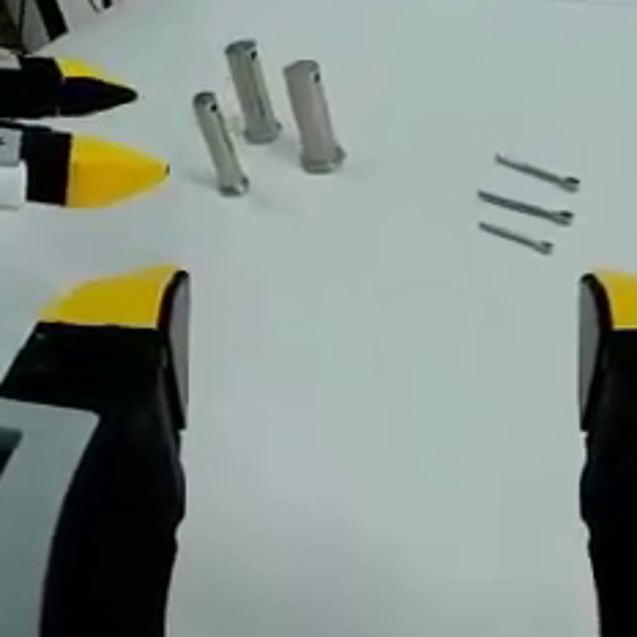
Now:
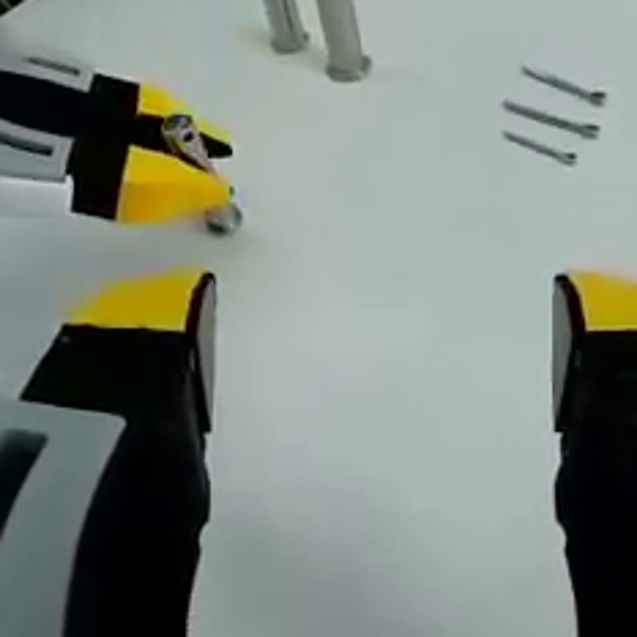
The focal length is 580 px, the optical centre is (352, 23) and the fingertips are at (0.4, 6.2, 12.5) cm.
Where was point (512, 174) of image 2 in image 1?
[488, 266]
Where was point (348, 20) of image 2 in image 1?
[321, 112]
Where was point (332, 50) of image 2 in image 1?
[305, 141]
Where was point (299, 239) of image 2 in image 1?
[274, 330]
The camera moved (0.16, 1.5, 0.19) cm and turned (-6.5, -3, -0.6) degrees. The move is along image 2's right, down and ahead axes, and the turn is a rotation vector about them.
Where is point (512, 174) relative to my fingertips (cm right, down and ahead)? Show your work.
Same point in image 1: (488, 266)
Lens distortion: too large to triangulate
Depth ≈ 24.8 cm
Right of the camera ≈ 7.2 cm
Down from the camera ≈ 6.8 cm
From the fingertips = (right, down, depth) − fingertips = (7.2, 6.8, 24.8) − (0.4, 6.2, 12.5) = (6.8, 0.6, 12.3) cm
Would closing now pinch that exact spot? no
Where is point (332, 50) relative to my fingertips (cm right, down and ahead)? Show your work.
Same point in image 1: (305, 141)
Lens distortion: too large to triangulate
Depth ≈ 32.6 cm
Right of the camera = (x − centre x) × depth / focal length = (332 − 352) × 32.6 / 580 = -1.1 cm
Down from the camera = (y − centre y) × depth / focal length = (50 − 23) × 32.6 / 580 = 1.5 cm
From the fingertips = (right, down, depth) − fingertips = (-1.1, 1.5, 32.6) − (0.4, 6.2, 12.5) = (-1.5, -4.7, 20.1) cm
Would closing now pinch that exact spot? no
